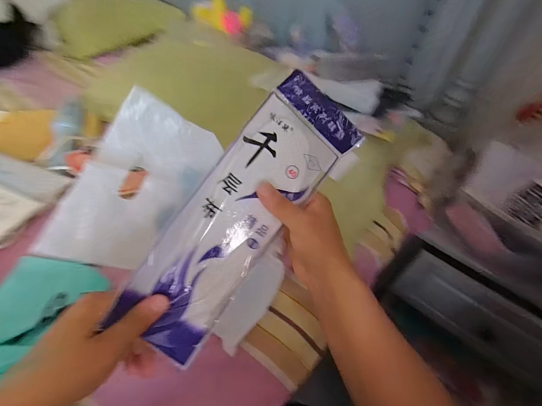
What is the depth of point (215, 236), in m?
0.235
